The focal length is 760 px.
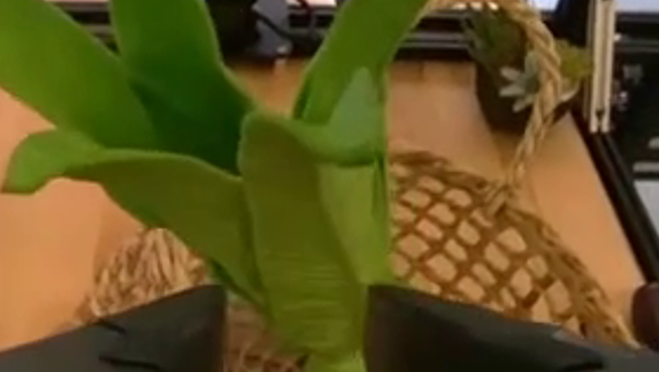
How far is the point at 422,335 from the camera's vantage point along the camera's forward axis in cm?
8.7

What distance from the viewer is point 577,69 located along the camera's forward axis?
784 mm

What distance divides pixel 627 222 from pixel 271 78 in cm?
37.1

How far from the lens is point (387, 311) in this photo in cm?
9.5

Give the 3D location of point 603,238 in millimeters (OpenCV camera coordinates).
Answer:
(247, 48, 732)

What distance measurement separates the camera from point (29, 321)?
0.572 meters

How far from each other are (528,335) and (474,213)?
1.427 feet

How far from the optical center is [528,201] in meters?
0.749

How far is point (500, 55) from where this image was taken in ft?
2.511

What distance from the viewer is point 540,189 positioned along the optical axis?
2.503 feet

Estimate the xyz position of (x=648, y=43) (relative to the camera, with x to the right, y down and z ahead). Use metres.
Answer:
(0.339, -0.154, 0.868)

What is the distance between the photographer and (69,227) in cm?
64.0

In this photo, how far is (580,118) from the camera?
84.1 centimetres

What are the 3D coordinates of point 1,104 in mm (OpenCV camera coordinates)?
(-329, -82, 728)

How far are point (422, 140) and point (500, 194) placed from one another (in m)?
0.315
